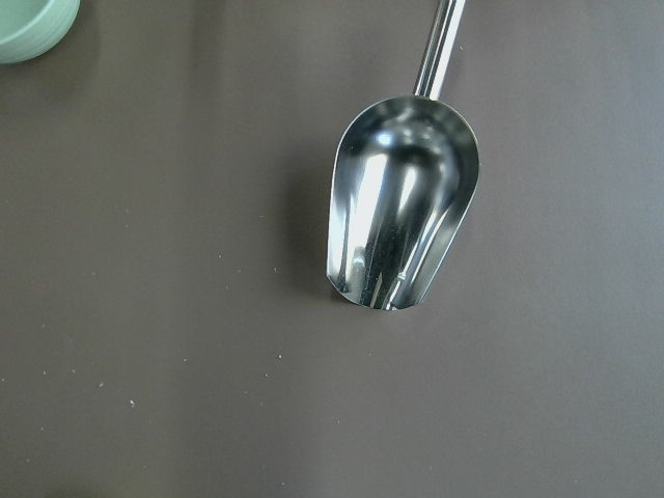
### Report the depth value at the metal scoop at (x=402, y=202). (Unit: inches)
13.3 in

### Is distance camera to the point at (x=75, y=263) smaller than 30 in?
Yes

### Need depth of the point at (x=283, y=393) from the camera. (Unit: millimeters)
344 mm

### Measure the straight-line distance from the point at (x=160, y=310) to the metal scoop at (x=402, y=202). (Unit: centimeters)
19.6 cm

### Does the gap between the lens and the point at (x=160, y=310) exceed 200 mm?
Yes

